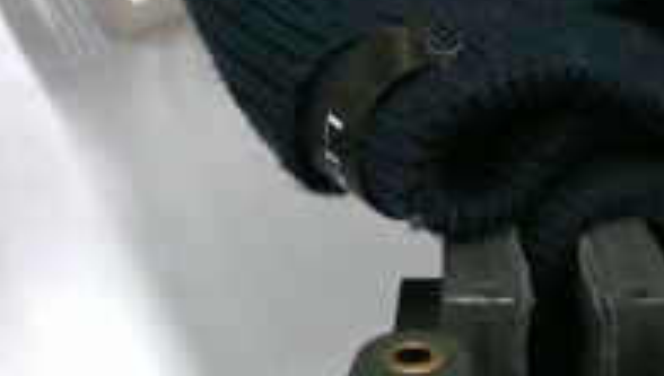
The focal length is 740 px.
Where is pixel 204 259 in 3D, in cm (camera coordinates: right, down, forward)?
(-4.2, 2.4, 26.6)

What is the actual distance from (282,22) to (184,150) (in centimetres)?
18.9

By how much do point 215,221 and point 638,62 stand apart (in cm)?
20.6

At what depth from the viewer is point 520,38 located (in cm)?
9.0

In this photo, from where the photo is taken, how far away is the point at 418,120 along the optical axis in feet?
0.28

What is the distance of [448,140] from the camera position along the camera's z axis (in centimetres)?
8.8

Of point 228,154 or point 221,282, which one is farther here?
point 228,154

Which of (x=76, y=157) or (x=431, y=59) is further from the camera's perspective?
(x=76, y=157)

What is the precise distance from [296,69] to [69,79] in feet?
0.80

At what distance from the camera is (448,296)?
7.8cm

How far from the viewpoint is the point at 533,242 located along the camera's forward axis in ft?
0.29

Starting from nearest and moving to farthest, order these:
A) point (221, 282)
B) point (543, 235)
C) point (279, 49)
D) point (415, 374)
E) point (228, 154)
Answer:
point (415, 374)
point (543, 235)
point (279, 49)
point (221, 282)
point (228, 154)

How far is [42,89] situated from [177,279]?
0.11 metres

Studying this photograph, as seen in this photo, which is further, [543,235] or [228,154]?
[228,154]

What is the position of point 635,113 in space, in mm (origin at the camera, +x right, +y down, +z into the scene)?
(37, -9, 85)

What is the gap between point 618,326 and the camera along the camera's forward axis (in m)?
0.07

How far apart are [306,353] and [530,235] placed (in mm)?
162

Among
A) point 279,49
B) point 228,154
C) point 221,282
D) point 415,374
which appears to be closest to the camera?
point 415,374

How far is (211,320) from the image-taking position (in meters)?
0.25

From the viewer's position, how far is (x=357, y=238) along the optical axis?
264mm

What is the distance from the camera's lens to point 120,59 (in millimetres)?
331

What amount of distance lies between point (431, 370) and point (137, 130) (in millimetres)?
255

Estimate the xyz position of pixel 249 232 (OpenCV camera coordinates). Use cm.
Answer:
(-2.8, 1.6, 27.1)
